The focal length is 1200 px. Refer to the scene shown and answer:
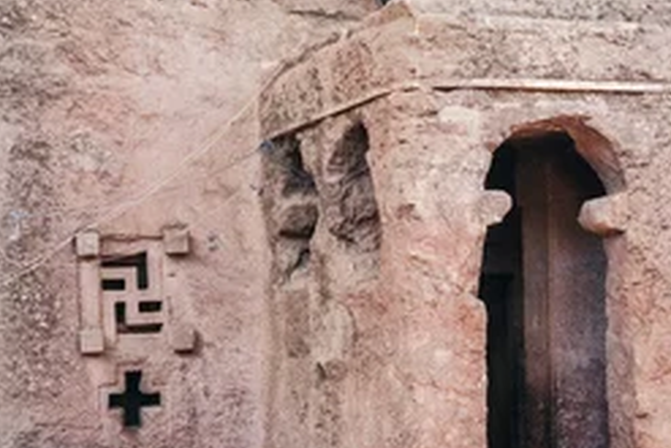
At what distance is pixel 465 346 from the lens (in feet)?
12.5

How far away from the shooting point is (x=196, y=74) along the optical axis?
198 inches

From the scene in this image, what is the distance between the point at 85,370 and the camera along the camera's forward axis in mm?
4788

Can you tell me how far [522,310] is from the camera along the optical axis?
5180mm

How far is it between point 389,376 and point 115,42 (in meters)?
1.94

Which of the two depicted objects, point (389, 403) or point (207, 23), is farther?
point (207, 23)

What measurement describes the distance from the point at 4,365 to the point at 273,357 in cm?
112

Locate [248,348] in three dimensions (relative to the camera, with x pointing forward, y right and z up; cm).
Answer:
(504, -37, -53)

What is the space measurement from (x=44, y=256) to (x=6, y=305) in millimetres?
251

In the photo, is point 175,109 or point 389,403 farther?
point 175,109

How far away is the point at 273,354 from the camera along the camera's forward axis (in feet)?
16.4

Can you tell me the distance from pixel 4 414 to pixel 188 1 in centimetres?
187

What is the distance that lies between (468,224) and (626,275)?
0.60m

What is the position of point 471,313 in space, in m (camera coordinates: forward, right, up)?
(3.81, 0.42, -0.28)

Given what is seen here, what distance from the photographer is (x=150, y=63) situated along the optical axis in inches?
195

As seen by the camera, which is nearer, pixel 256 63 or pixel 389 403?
pixel 389 403

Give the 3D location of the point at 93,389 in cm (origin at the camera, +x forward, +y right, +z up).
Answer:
(480, -99, -68)

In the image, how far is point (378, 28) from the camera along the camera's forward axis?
155 inches

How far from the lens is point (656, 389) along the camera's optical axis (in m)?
4.04

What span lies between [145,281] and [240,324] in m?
0.44

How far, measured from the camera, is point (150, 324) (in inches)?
193
